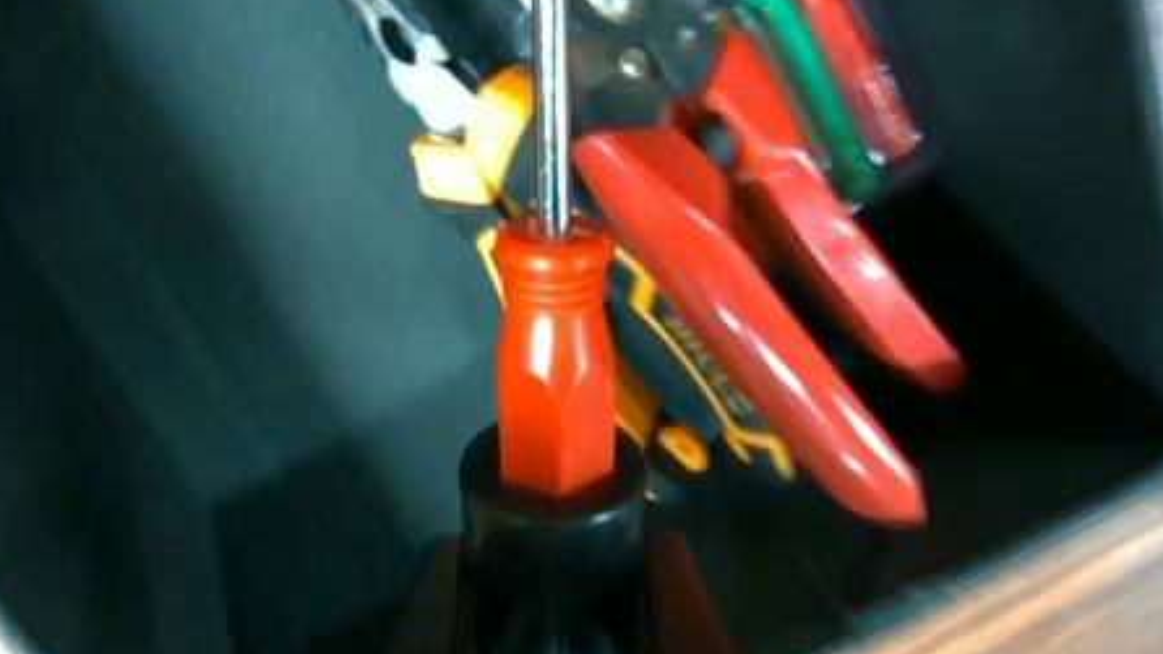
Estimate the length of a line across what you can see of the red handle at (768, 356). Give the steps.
Physical span ≈ 8.9 cm
Edges: (622, 131), (872, 516)
Apparent span = √((872 - 622)² + (516 - 131)²) = 459 px
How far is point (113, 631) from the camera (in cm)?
14.2
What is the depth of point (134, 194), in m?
0.180
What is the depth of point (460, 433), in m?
0.209
